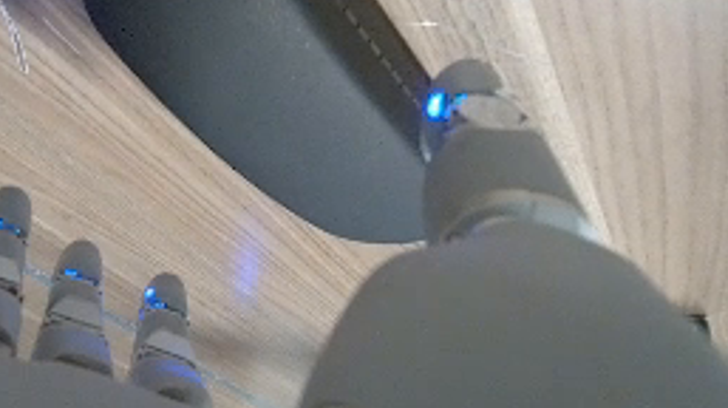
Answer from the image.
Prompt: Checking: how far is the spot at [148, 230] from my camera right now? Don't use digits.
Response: Thirty-three centimetres

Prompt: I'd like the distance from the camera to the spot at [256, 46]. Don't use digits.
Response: Eighteen centimetres

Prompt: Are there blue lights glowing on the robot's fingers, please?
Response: Yes, blue lights are glowing on the fingers.

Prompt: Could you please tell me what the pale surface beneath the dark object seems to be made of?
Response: It seems to be made of wood or a wood-look laminate.

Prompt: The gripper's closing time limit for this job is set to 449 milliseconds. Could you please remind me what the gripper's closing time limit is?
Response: The closing time limit is 449 milliseconds.

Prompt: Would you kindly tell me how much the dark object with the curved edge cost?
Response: I can't tell from the photo.

